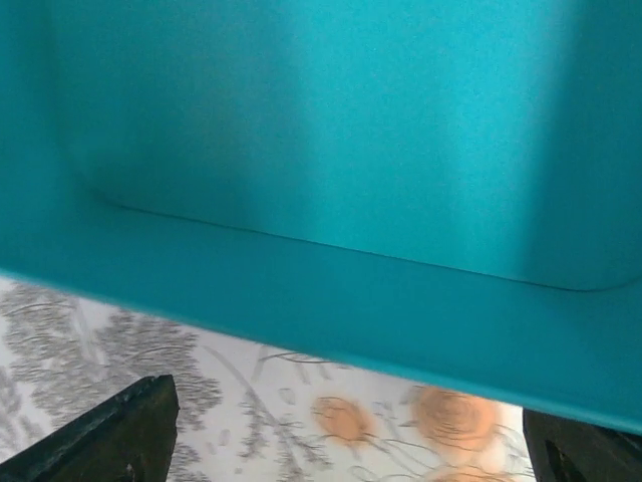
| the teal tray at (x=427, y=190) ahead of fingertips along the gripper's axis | 4.1 centimetres |
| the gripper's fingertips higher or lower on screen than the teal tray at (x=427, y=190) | lower |
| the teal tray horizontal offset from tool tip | right: 2.2 centimetres |
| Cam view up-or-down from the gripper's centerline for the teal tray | up |
